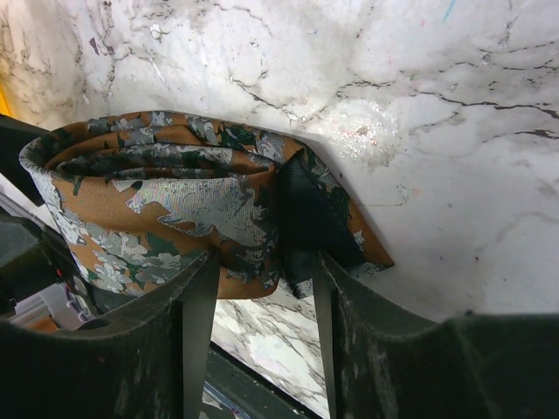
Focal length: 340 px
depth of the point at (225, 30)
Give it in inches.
5.2
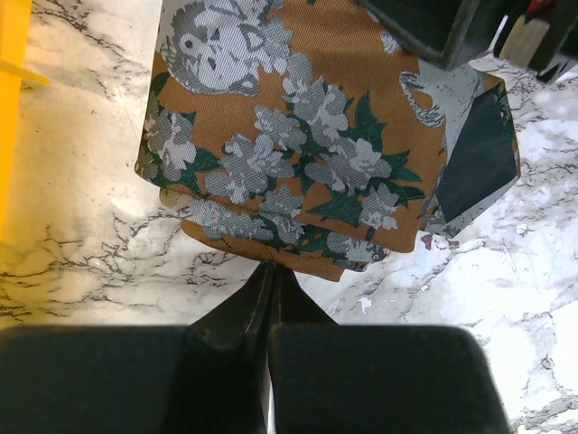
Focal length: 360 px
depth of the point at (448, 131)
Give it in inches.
4.0
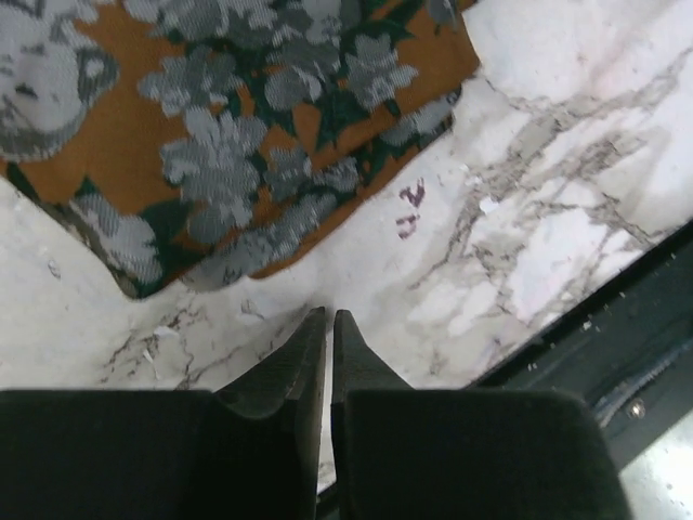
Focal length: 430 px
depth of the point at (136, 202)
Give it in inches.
2.7
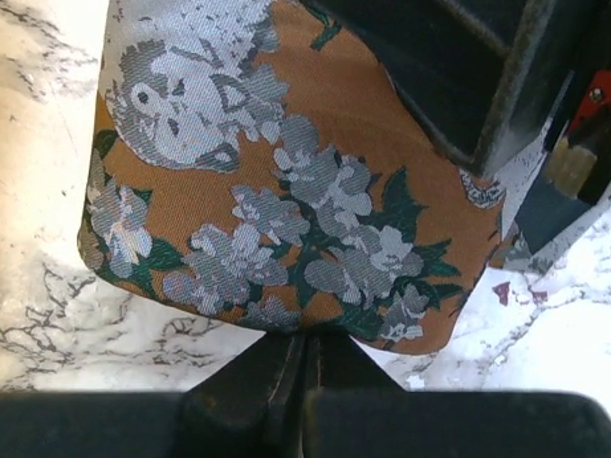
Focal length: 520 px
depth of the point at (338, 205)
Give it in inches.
4.1
